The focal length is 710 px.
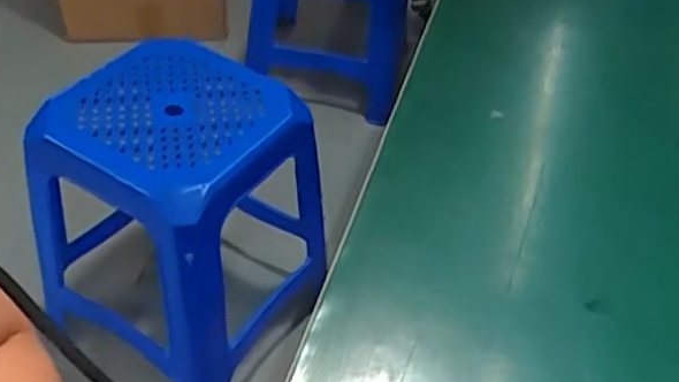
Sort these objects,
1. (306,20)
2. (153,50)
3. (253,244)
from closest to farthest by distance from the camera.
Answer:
(153,50), (253,244), (306,20)

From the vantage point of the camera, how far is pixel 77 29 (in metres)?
1.330

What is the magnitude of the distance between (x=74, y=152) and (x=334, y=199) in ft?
2.651

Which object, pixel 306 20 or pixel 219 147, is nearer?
pixel 219 147

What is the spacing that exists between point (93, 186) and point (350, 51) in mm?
571

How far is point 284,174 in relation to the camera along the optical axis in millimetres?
955

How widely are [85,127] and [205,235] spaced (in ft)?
0.593

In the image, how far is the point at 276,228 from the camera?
3.488ft

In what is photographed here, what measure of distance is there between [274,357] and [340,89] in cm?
50.5

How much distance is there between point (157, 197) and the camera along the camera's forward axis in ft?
2.434

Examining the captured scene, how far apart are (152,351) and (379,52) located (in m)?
0.595

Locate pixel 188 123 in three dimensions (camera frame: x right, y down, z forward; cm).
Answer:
(-16.7, -7.4, 80.0)

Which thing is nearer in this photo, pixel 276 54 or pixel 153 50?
pixel 153 50

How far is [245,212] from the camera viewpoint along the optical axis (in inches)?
42.28

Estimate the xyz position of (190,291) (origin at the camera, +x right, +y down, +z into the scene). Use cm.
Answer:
(-16.1, 10.9, 77.6)

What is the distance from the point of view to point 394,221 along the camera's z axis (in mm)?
951

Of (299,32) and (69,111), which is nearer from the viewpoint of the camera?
(69,111)

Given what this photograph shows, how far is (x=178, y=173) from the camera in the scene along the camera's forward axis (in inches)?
29.89

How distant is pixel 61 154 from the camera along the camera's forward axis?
77.5 centimetres

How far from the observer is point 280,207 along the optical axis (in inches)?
40.04

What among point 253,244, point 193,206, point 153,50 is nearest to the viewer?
point 193,206

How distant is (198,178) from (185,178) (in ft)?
0.043

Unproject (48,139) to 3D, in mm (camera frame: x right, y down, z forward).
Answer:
(-306, -54, 770)
